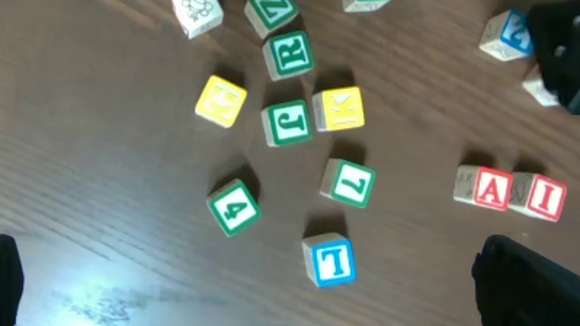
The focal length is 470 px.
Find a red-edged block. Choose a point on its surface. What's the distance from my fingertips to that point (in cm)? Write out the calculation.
Where the fingertips would meet: at (239, 265), depth ≈ 9.5 cm
Red-edged block: at (481, 184), depth ≈ 36.9 cm
Ahead = object depth − fingertip depth = 36.9 − 9.5 = 27.4 cm
Right of the fingertips ≈ 18.7 cm
Down from the fingertips ≈ 3.4 cm
Distance = √(ahead² + right² + down²) = √(27.4² + 18.7² + 3.4²) = 33.3 cm
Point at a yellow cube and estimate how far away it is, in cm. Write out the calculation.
Pixel: (223, 96)
Edges: (212, 120), (229, 83)
Size in the image = √((229 − 212)² + (120 − 83)²) = 41 px
True size ≈ 3.0 cm
Distance = focal length × true size / size in the image = 470 × 3.0 / 41 = 34.4 cm
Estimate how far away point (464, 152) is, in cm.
40.0
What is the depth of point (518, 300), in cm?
8.0
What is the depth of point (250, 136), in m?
0.380
